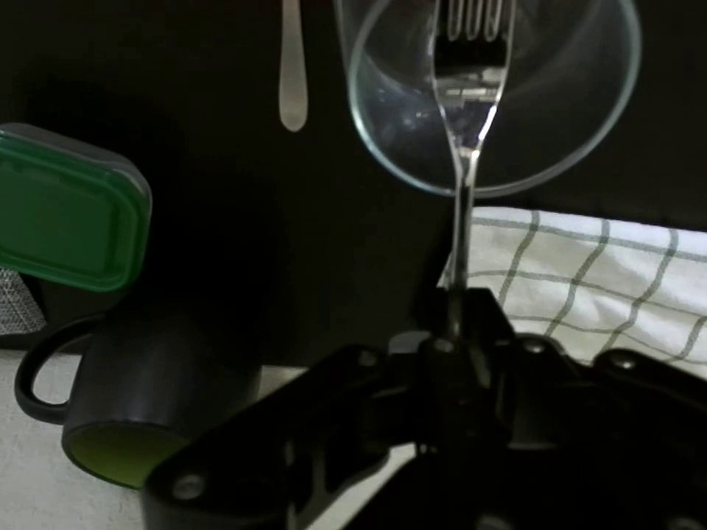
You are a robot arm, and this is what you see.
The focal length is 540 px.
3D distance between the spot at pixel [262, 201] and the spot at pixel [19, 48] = 0.131 m
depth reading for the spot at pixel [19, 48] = 0.246 m
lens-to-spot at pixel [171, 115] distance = 0.267 m
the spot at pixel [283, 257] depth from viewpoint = 0.336 m
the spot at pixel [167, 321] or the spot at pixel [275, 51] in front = The spot at pixel [275, 51]
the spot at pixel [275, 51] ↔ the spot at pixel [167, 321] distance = 0.160 m
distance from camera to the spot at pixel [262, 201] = 0.303 m
